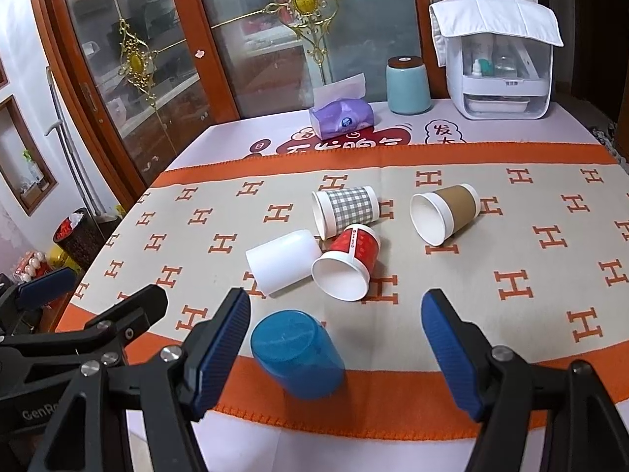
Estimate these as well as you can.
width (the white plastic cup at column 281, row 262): 0.060 m
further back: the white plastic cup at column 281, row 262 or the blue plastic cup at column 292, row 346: the white plastic cup
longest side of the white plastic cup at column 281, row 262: 0.090 m
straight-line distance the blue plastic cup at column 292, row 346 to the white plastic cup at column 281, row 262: 0.152 m
